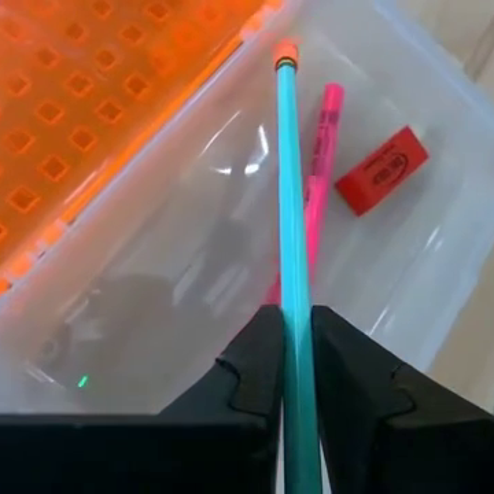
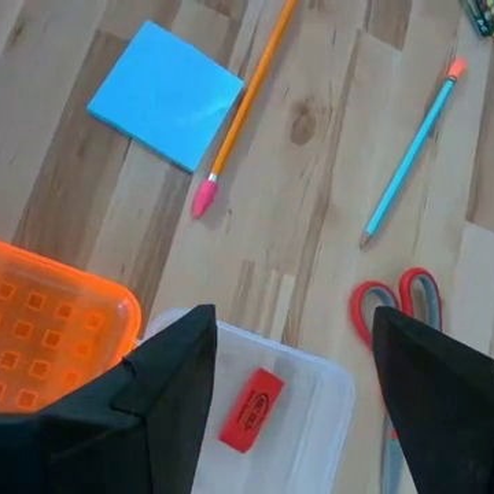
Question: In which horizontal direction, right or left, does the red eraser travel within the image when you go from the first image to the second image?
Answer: Left.

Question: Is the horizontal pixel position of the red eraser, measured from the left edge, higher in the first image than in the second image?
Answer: Yes.

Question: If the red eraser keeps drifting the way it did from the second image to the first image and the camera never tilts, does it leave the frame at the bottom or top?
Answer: Top.

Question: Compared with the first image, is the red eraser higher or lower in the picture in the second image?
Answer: Lower.

